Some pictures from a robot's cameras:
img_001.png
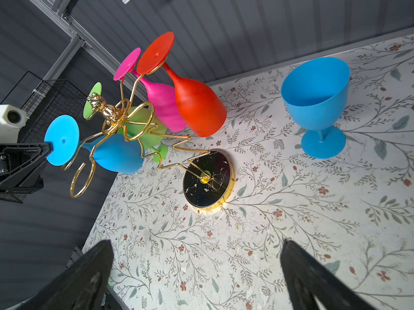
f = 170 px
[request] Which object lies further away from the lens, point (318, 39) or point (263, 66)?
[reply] point (263, 66)
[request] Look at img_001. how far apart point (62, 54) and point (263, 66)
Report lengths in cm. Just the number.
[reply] 74.3
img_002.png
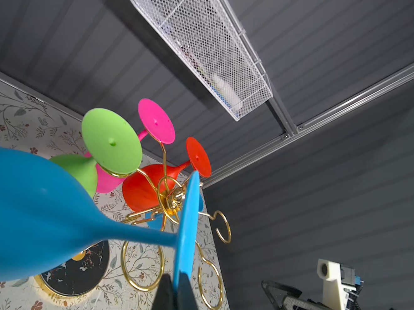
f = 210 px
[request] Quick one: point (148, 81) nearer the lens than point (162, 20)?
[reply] no
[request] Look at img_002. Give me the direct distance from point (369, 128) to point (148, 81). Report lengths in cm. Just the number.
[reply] 75.1
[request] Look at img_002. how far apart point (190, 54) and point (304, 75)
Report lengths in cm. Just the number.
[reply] 41.8
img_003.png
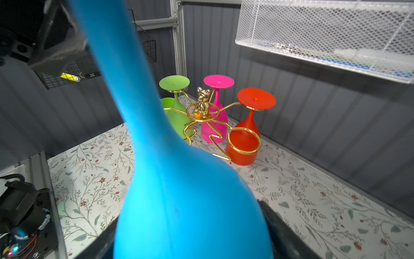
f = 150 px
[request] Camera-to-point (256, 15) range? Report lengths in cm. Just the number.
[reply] 38.5
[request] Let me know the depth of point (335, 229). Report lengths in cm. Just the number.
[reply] 39.4
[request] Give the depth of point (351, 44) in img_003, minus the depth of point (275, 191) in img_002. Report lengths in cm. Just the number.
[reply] -58.8
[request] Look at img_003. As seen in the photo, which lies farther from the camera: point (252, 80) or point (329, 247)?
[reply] point (252, 80)
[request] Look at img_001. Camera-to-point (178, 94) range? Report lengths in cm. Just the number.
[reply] 30.2
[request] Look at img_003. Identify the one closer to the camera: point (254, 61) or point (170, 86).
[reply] point (170, 86)
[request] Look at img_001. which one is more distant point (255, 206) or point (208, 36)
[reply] point (208, 36)
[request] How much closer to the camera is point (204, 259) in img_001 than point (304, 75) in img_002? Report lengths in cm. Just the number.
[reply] 31.9
